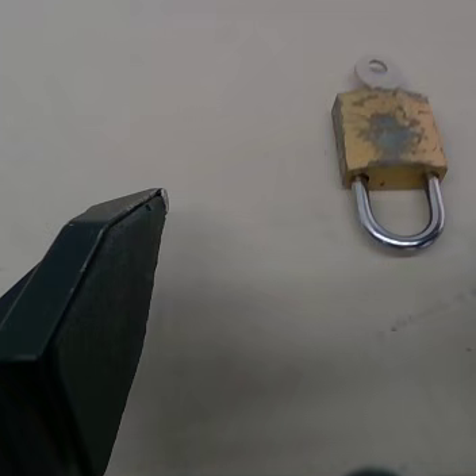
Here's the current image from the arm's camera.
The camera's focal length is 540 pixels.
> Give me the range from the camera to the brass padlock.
approximately 124mm
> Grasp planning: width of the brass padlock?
approximately 24mm
